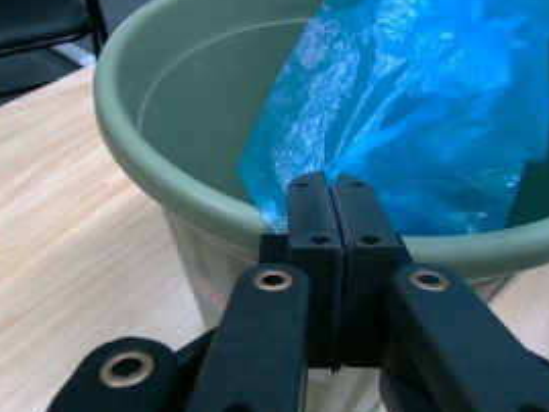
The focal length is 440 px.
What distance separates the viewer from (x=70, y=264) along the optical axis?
0.347 m

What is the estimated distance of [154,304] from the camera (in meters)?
0.323

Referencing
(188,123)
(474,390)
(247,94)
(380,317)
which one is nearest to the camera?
(474,390)

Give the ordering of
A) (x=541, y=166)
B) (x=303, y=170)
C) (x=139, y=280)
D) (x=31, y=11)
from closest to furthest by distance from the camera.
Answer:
(x=303, y=170)
(x=541, y=166)
(x=139, y=280)
(x=31, y=11)

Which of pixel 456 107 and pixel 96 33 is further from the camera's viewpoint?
pixel 96 33

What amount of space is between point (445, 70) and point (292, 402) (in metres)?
0.130

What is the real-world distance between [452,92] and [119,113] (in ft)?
0.362

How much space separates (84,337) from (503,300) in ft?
0.987

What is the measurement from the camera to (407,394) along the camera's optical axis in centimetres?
7.3

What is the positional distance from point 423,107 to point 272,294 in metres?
0.097

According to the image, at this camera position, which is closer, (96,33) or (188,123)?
(188,123)

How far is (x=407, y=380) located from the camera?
7.4 centimetres

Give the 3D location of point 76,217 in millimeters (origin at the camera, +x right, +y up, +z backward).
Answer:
(-168, -9, -380)

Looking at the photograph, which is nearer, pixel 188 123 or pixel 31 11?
pixel 188 123

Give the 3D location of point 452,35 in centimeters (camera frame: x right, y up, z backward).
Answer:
(6.4, 6.1, -15.5)

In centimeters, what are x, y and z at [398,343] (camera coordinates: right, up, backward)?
(2.1, -2.3, -7.4)

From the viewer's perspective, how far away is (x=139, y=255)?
0.353 meters

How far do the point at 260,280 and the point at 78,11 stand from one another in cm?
122.2

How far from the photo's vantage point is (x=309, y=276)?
0.258 feet

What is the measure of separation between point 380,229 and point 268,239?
22 millimetres

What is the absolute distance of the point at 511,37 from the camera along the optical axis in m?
0.160

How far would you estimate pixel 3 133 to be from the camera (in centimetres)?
45.9

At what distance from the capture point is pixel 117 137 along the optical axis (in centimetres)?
14.2
